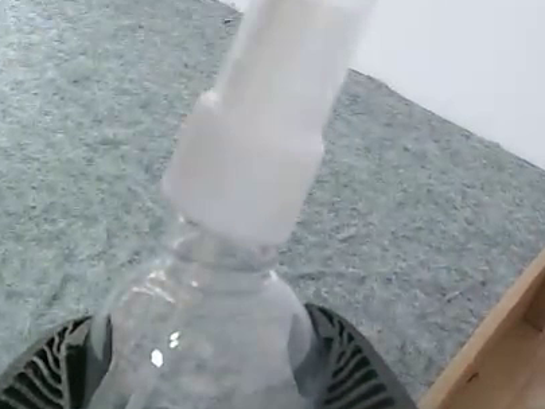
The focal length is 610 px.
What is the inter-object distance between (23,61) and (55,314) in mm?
215

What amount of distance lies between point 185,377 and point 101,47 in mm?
372

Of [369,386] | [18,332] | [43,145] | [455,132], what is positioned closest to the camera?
[369,386]

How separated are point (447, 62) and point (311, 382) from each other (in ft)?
1.28

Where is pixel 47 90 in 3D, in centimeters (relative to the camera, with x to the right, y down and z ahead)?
(-14.3, -7.2, 37.6)

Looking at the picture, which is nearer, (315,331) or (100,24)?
(315,331)

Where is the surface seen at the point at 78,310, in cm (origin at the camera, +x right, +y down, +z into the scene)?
(-8.5, 4.6, 26.0)

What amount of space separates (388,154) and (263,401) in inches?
12.83

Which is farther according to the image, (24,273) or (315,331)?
(24,273)

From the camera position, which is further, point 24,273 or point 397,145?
point 397,145

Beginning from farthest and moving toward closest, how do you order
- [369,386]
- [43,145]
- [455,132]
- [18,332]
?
[455,132]
[43,145]
[18,332]
[369,386]

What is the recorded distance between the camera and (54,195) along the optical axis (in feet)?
1.01

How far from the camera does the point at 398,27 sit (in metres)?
0.47

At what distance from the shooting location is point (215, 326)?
108mm

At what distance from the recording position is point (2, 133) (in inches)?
13.20

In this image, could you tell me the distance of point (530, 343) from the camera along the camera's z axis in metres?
0.30

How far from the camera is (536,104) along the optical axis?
431 mm

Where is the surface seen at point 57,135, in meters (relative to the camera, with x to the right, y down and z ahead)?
(-0.125, -0.040, 0.345)

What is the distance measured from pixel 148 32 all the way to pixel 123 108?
11.4 cm

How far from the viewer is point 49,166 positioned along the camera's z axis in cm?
32.5

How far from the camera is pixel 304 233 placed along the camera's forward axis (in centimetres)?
33.8

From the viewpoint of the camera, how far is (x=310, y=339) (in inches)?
4.62

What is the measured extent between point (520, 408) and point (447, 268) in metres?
0.09
